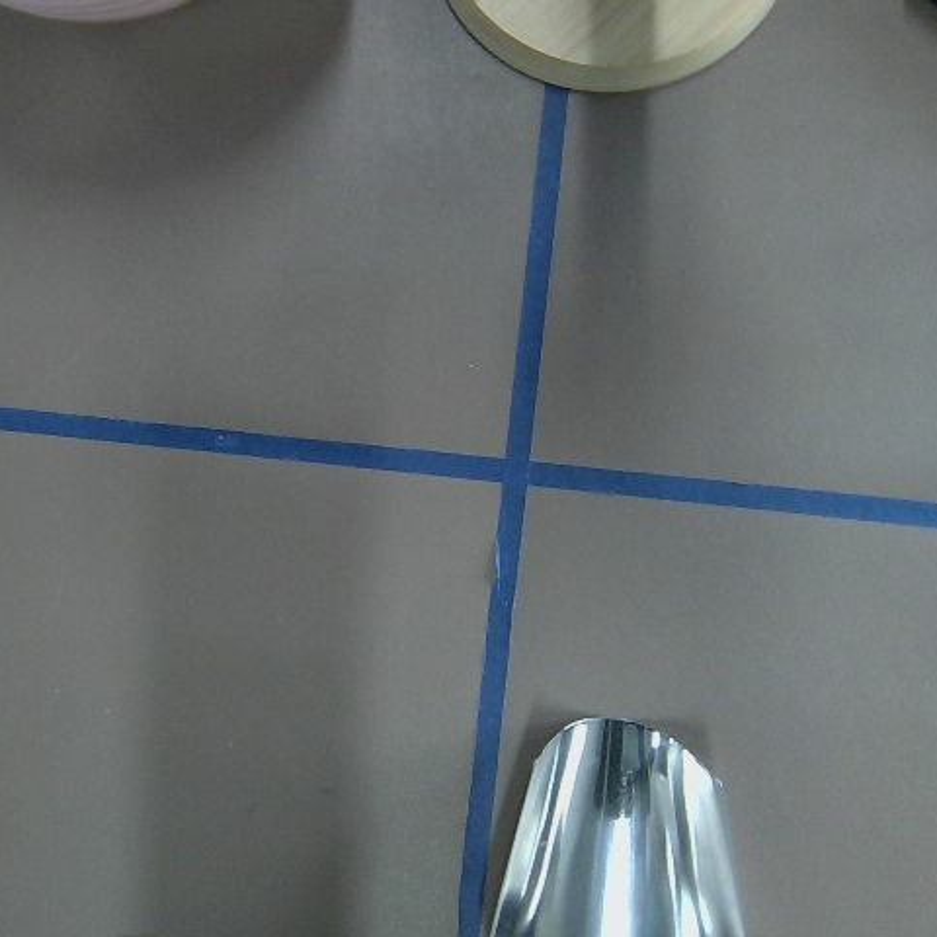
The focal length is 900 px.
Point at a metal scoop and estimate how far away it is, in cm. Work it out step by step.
Position in the image: (619, 854)
Endpoints: (518, 827), (727, 827)
Size in the image = 727 - 518 = 209 px
True size ~ 7.8 cm
Distance from the camera = focal length * true size / size in the image = 900 * 7.8 / 209 = 33.6 cm
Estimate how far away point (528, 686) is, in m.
0.363
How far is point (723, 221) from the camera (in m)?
0.361
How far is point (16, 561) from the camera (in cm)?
38.2
